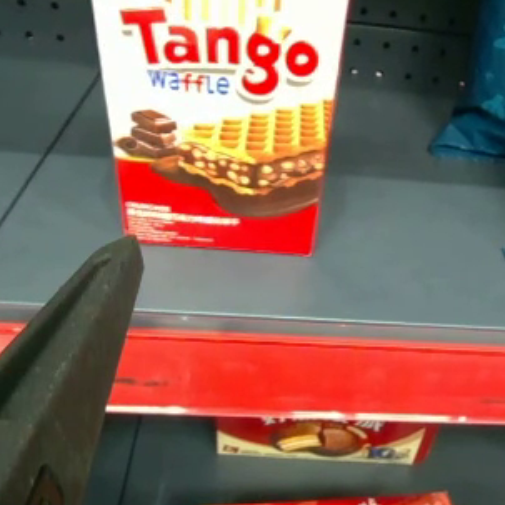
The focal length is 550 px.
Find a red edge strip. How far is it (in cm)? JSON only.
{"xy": [224, 374], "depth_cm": 27.5}
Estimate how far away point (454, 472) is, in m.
0.716
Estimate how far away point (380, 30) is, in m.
0.490
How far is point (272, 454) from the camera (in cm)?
70.5
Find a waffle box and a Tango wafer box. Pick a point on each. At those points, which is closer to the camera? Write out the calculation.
Waffle box: at (272, 437), depth: about 68.4 cm
Tango wafer box: at (220, 40), depth: about 24.1 cm
Comparison: 24.1 < 68.4
Closer: Tango wafer box
